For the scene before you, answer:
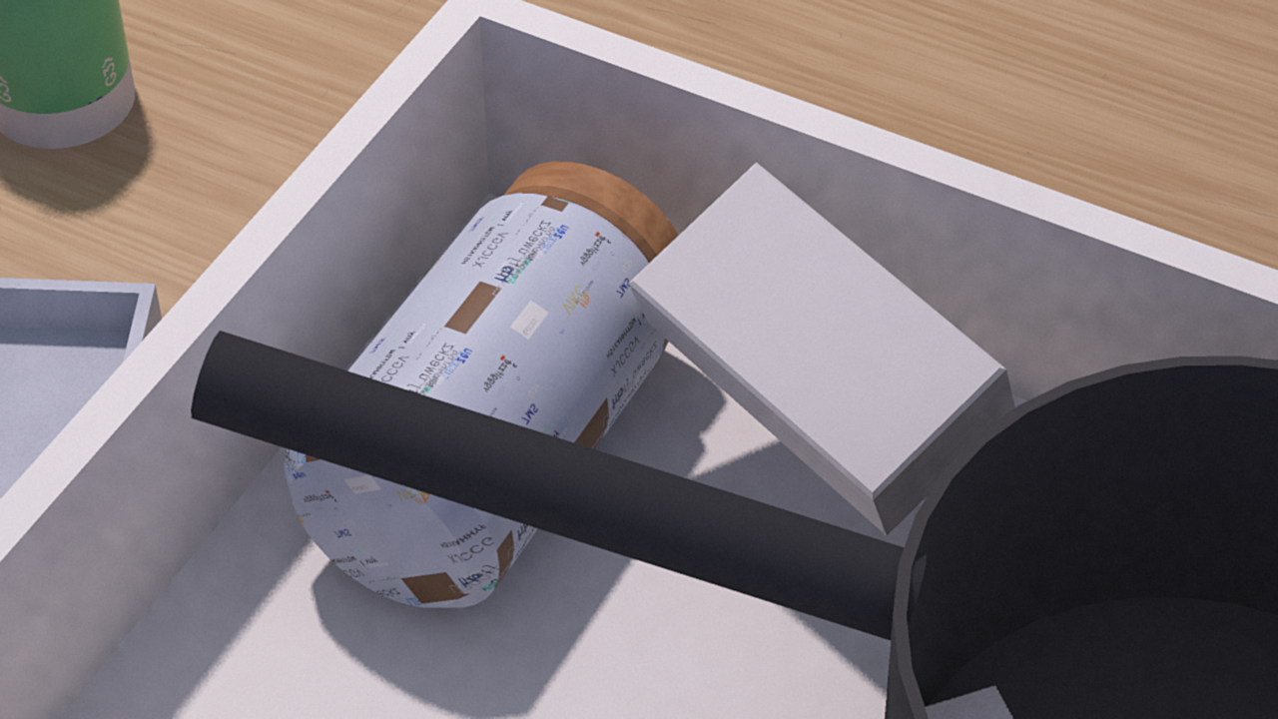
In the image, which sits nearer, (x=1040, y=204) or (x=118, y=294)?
(x=1040, y=204)

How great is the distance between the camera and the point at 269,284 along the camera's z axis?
0.704m

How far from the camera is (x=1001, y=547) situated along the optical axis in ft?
2.188

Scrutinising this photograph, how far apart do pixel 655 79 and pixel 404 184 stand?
0.079 metres

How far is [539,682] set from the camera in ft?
2.277

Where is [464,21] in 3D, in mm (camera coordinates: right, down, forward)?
(-51, -98, 762)

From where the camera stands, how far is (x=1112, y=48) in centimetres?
86.9

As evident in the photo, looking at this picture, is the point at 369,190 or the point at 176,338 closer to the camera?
the point at 176,338

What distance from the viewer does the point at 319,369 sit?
0.606m

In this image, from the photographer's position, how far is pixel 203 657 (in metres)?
0.699

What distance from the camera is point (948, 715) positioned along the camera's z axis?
2.149 ft

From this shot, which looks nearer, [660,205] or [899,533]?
[899,533]

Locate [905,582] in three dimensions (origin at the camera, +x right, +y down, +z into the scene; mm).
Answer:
(61, 51, 598)

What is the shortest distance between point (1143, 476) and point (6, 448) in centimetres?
31.8

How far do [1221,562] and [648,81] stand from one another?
0.684ft

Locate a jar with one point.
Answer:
[503, 353]

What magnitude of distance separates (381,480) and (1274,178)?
323 millimetres

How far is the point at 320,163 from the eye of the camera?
0.722 metres
